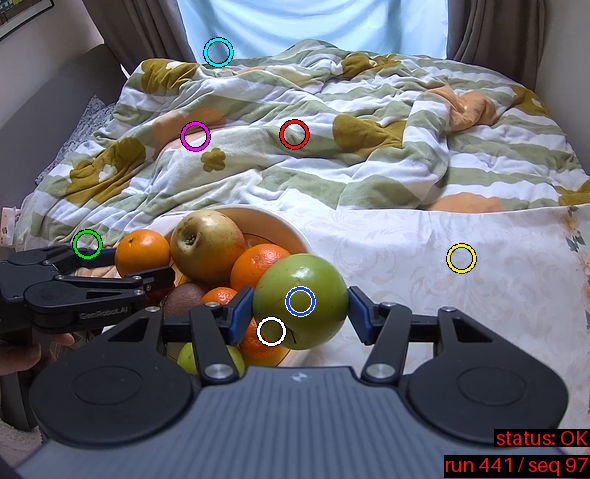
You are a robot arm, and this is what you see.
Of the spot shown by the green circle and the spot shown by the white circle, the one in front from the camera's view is the spot shown by the white circle.
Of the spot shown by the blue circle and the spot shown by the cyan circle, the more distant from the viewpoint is the spot shown by the cyan circle.
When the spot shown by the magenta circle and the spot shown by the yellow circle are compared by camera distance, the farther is the spot shown by the magenta circle.
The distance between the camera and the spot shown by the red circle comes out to 0.623 m.
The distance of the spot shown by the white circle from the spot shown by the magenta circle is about 0.691 m.
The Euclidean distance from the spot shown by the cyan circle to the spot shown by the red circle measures 1.028 m.
